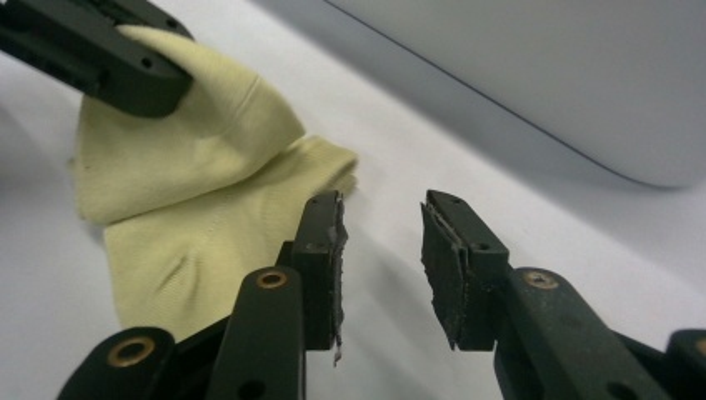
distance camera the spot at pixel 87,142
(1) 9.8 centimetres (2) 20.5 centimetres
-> (1)
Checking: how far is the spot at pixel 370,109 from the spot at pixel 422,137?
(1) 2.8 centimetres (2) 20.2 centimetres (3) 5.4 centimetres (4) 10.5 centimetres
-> (1)
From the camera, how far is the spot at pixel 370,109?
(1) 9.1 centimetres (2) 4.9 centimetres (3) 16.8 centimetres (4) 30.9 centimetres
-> (3)
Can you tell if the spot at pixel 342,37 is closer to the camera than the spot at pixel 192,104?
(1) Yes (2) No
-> (2)
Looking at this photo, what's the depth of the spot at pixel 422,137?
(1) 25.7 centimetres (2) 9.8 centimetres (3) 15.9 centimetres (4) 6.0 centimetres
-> (3)
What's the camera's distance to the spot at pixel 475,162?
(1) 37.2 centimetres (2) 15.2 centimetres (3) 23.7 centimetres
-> (2)
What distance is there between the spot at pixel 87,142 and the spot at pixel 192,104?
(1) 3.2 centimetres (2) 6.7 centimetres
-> (1)
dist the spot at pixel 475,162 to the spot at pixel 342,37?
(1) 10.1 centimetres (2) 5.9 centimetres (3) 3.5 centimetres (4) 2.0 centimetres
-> (1)
